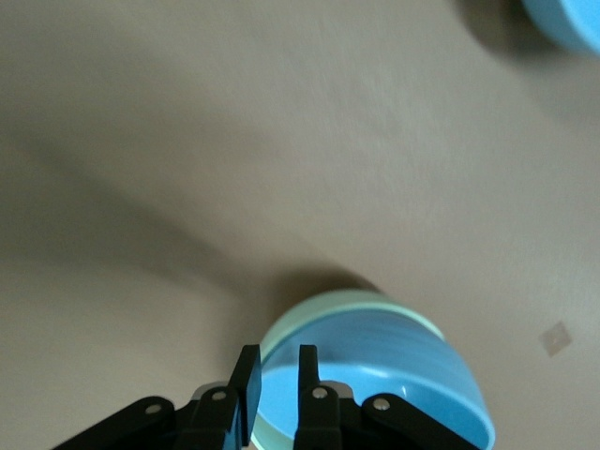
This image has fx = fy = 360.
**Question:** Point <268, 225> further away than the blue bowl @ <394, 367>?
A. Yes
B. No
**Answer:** A

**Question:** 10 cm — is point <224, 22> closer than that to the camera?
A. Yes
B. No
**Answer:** B

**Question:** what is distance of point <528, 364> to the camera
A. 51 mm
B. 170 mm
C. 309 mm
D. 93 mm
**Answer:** C

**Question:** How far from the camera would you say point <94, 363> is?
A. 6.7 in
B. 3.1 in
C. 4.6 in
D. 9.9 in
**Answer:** D

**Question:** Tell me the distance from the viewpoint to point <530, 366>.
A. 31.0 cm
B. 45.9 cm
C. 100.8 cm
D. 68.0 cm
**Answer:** A

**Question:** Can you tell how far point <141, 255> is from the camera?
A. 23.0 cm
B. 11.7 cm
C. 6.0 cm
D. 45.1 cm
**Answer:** A

